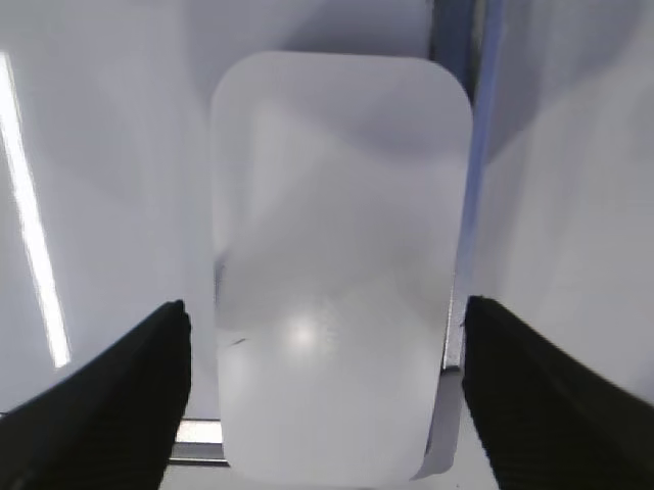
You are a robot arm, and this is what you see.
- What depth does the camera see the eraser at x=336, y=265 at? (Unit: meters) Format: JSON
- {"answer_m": 0.128}
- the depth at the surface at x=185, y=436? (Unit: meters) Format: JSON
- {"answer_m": 0.189}
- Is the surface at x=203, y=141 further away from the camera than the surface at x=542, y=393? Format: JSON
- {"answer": true}
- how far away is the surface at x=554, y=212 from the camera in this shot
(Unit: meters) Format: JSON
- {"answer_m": 0.166}
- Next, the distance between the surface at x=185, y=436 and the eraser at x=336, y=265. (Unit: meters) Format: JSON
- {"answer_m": 0.108}
